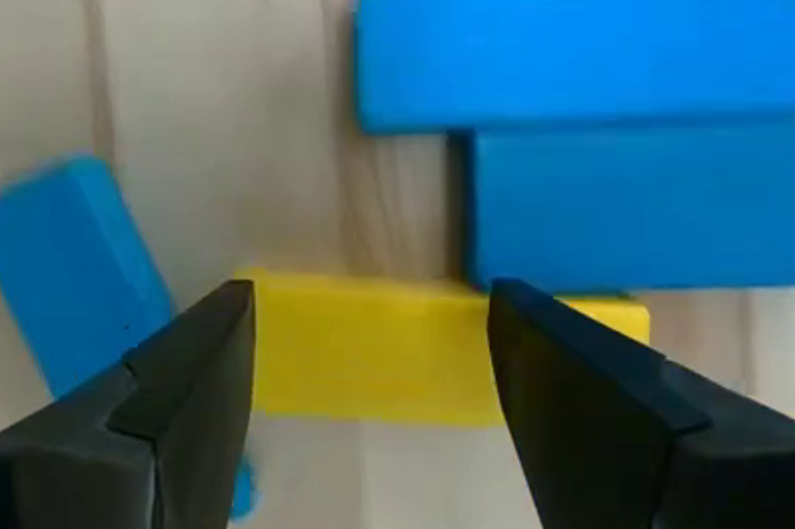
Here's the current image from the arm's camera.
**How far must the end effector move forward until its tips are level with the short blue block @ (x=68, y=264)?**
about 1.5 cm

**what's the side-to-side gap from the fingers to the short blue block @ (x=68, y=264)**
left 5.6 cm

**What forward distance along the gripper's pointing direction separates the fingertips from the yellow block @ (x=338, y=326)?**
about 0.7 cm

